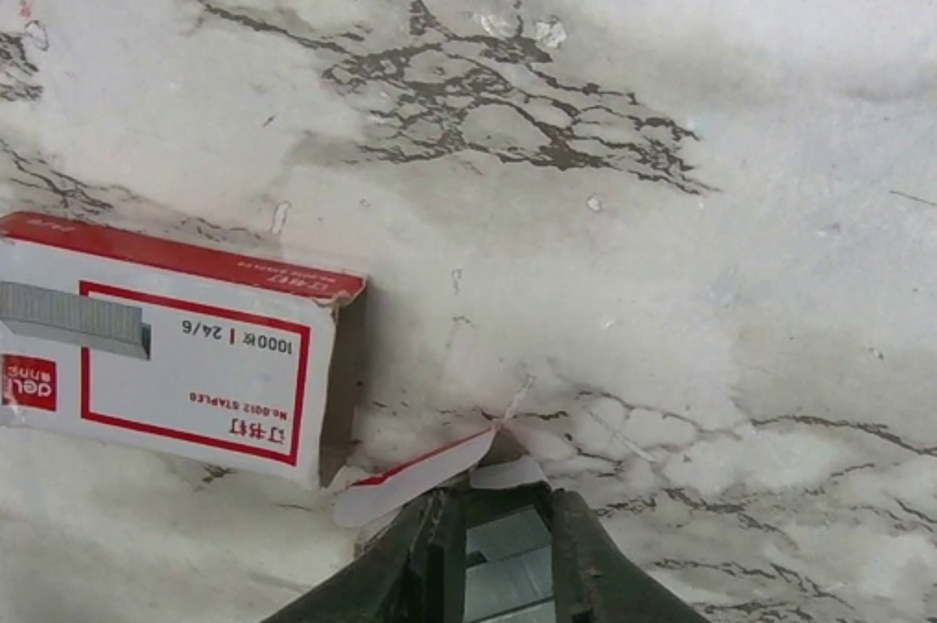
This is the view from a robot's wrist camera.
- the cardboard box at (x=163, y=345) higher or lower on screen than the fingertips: Higher.
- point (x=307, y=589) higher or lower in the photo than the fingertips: Lower.
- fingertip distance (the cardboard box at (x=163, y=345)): 7 cm.
